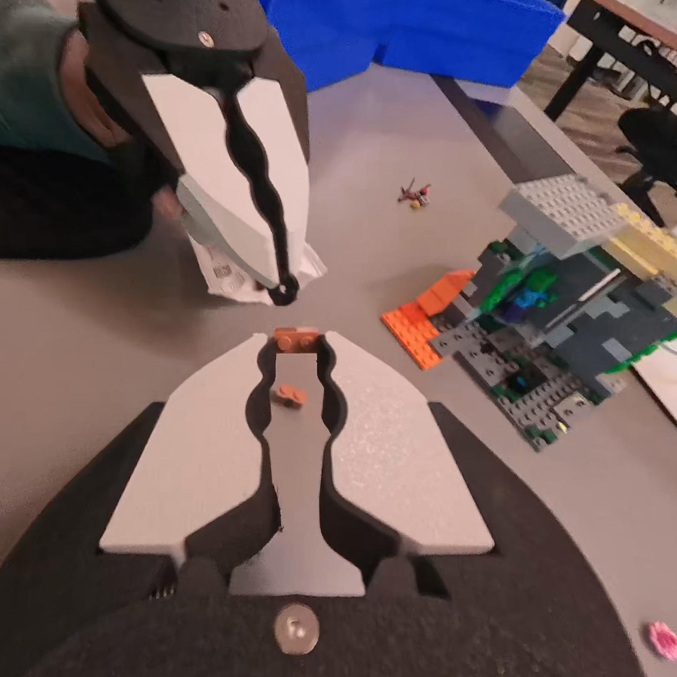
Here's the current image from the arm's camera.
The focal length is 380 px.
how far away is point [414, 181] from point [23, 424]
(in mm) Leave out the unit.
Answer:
397
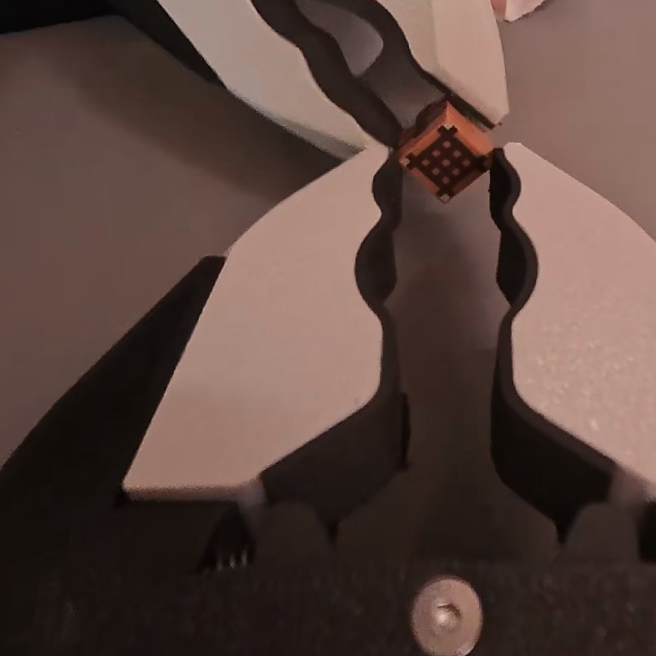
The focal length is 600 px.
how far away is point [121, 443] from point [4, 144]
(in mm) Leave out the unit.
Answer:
192
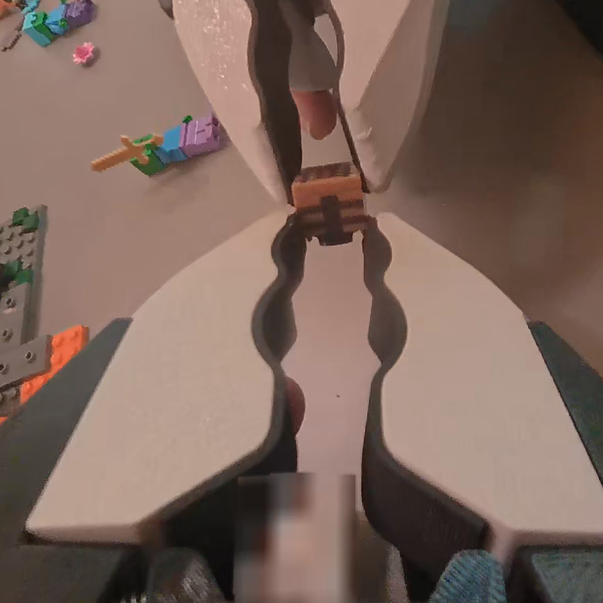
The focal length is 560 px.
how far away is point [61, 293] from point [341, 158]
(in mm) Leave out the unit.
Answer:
144
